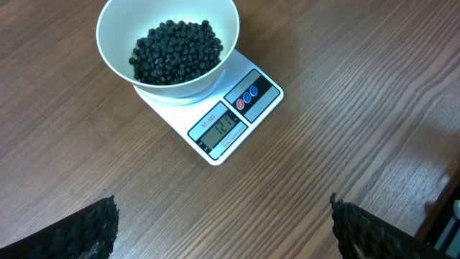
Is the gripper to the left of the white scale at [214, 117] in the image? No
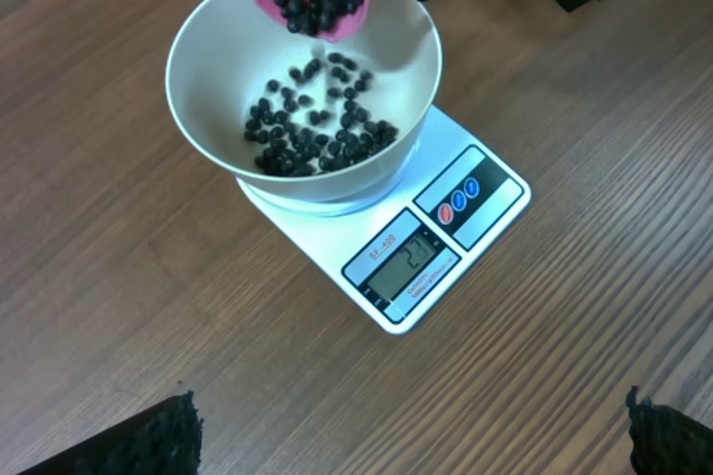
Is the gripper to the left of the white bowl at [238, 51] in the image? No
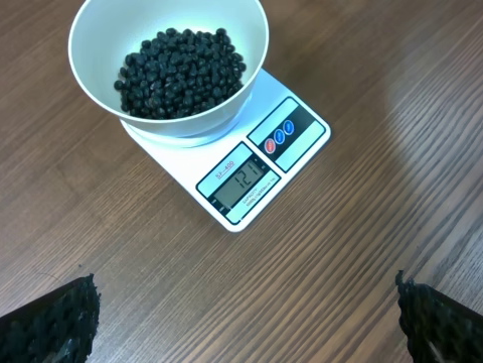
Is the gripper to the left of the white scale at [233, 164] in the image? No
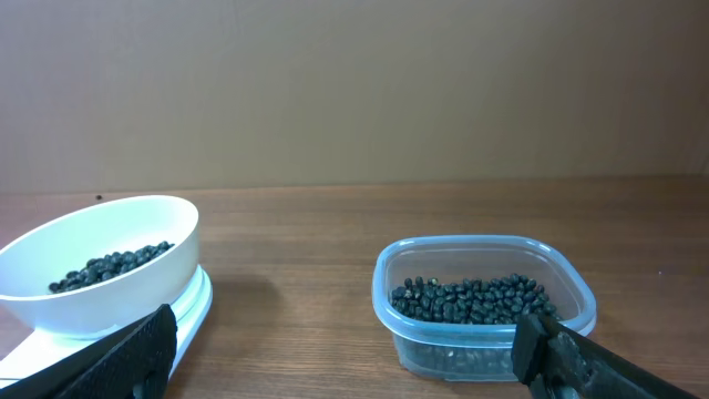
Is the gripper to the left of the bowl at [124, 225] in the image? No
